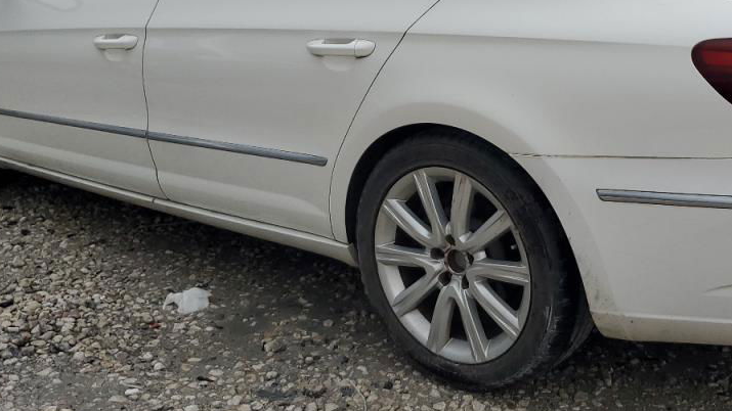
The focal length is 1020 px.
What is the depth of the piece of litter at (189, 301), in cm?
354.7
